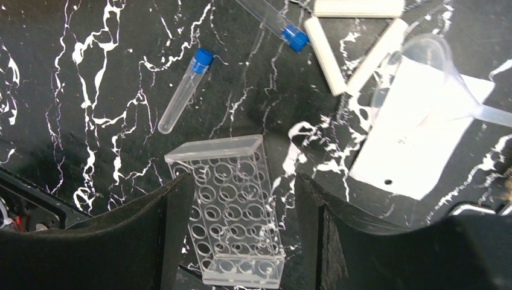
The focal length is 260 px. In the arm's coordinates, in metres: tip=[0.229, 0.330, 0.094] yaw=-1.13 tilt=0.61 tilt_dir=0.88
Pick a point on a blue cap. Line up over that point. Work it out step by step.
Blue cap: at (296, 37)
Where the gripper would land: (272, 139)
Gap right in the picture ≈ 0.018 m
Gap up in the picture ≈ 0.079 m
Picture right, in the arm's axes = (cos(yaw), sin(yaw)) = (cos(-1.13), sin(-1.13)) = (0.427, -0.904)
Picture up, in the arm's axes = (-sin(yaw), cos(yaw)) = (0.904, 0.427)
Move = gap right × picture right + gap up × picture up = 0.018 × (0.427, -0.904) + 0.079 × (0.904, 0.427) = (0.079, 0.017) m
Target = tip + move = (0.229, 0.330) + (0.079, 0.017) = (0.308, 0.347) m
Length of the move = √(0.079² + 0.017²) = 0.081 m
Lined up before moving (within 0.02 m)? 0.081 ≥ 0.02, so no
